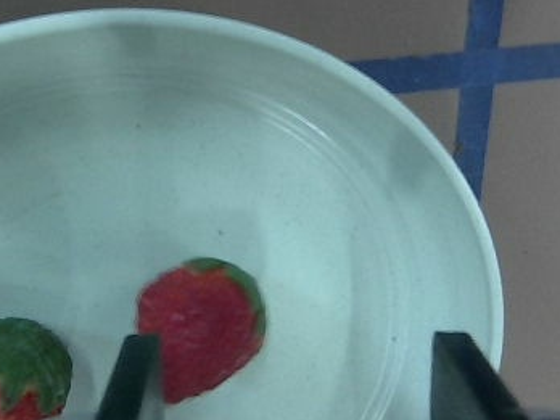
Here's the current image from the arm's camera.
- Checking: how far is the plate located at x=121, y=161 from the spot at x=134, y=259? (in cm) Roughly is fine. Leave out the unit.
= 3
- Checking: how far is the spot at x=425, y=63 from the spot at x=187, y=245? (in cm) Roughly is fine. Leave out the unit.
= 8
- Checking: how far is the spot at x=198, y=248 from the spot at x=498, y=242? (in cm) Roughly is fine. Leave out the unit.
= 9
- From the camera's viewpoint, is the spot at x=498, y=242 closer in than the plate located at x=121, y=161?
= nope
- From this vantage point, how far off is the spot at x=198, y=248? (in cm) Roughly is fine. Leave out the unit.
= 19
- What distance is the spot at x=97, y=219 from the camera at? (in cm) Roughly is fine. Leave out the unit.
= 18
